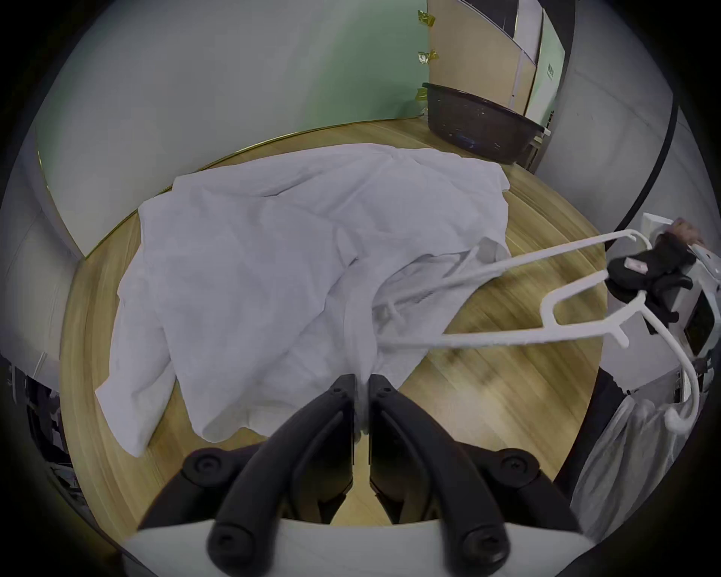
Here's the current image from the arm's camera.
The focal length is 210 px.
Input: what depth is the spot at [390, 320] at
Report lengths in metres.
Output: 0.159 metres.
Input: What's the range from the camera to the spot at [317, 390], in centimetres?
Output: 12.7 centimetres.
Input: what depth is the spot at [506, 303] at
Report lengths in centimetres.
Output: 18.4 centimetres.
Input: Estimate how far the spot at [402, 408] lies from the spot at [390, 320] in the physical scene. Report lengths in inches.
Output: 3.4 inches.
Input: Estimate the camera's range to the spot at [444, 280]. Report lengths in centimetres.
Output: 18.0 centimetres.
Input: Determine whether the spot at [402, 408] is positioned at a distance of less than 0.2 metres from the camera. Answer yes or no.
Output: Yes.
